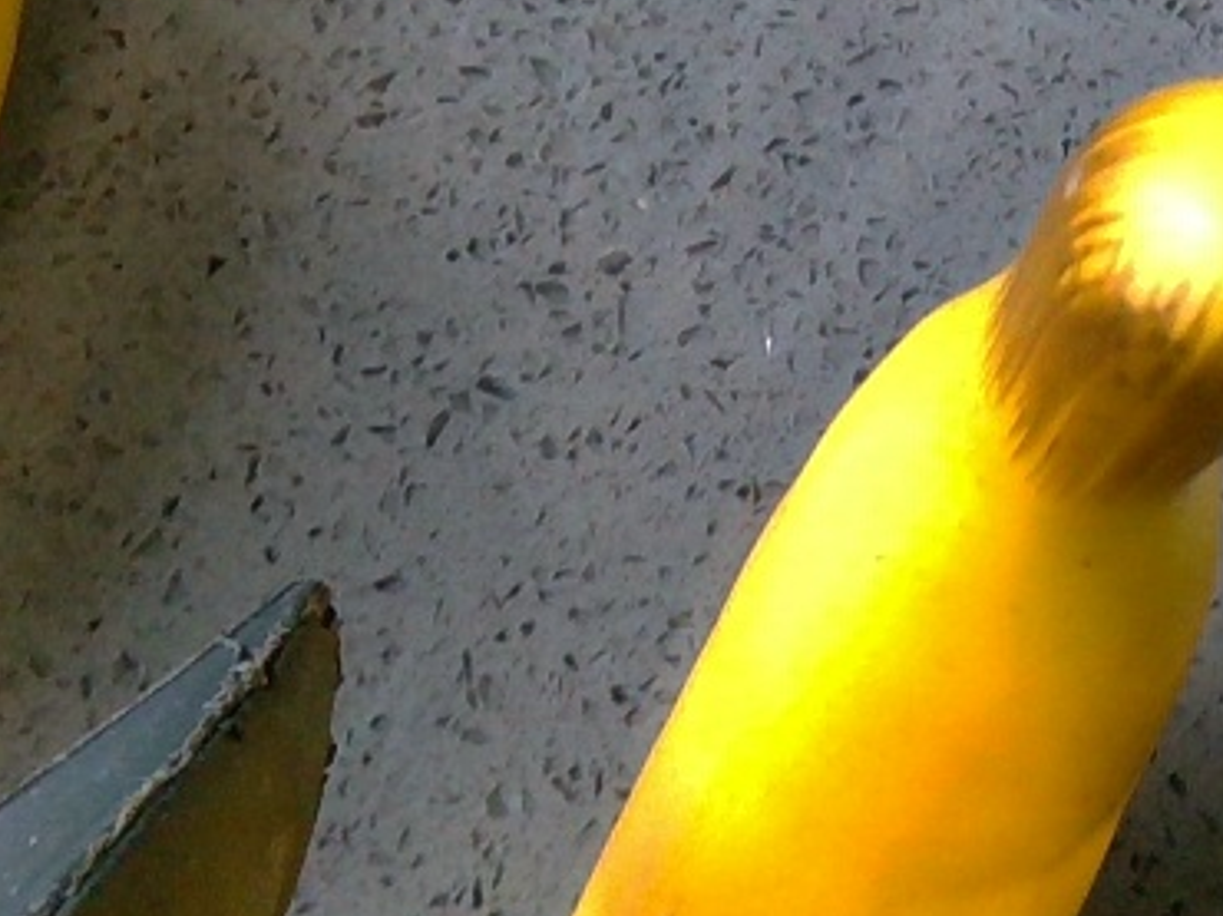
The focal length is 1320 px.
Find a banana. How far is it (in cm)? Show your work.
Position in the image: (857, 844)
Endpoints: (761, 538), (1161, 728)
Apparent size = √((1161 - 761)² + (728 - 538)²) = 443 px
Real size ≈ 3.1 cm
Depth = focal length · real size / apparent size = 1320 · 3.1 / 443 = 9.2 cm
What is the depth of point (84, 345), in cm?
14.1
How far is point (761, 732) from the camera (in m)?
0.090
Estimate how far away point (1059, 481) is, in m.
0.073
